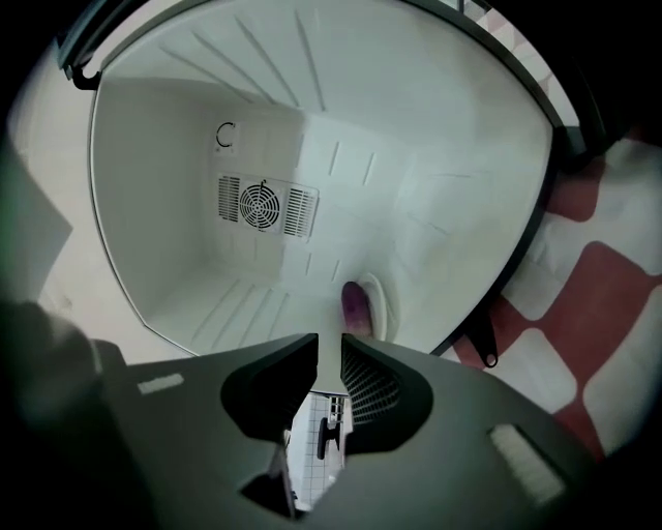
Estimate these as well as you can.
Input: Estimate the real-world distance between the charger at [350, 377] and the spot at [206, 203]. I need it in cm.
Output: No charger in view, so I can't say.
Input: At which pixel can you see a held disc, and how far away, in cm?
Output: I can't tell, because I don't see any held disc.
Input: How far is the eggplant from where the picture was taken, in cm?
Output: From the lens, the eggplant is about 28.6 cm away.
